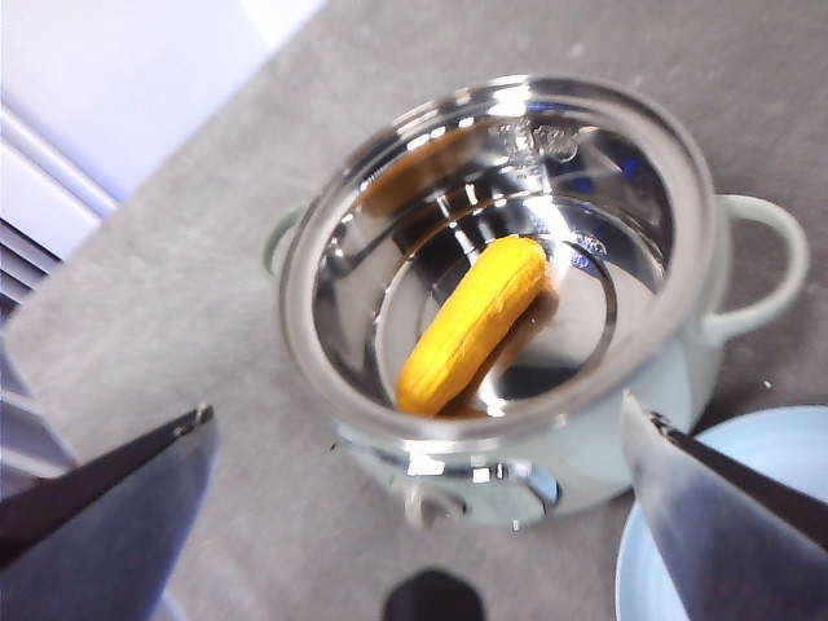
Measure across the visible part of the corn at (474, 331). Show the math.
Real span ≈ 4.0 cm
Opposite edges: (442, 306), (494, 346)
Apparent span = √((494 - 442)² + (346 - 306)²) = 66 px
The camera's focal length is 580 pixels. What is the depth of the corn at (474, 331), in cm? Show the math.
Distance from the camera = focal length · real span / apparent span = 580 · 4.0 / 66 = 35.2 cm
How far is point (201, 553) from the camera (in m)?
0.427
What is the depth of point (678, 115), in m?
0.477
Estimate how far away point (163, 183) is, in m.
0.715
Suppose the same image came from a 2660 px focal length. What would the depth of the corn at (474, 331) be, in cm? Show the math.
Distance from the camera = focal length · real span / apparent span = 2660 · 4.0 / 66 = 161.2 cm
